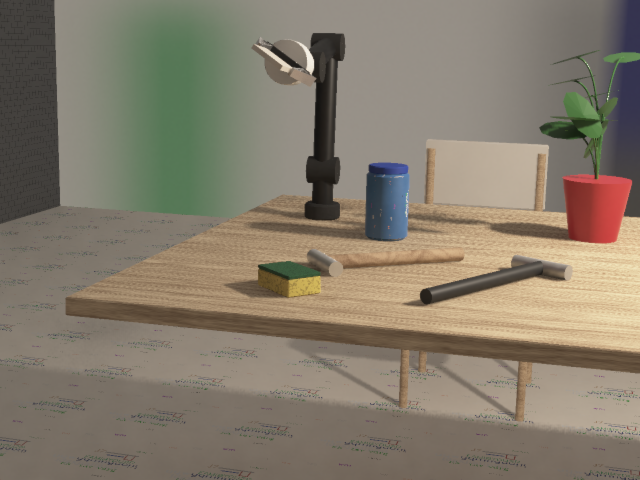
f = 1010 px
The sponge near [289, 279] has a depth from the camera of 1.57 metres.
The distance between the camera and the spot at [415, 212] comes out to 2.39 metres.
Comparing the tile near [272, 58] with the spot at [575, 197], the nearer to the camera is the tile near [272, 58].
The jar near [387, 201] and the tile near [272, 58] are 0.41 metres apart.
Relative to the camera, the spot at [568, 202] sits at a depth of 2.08 metres.
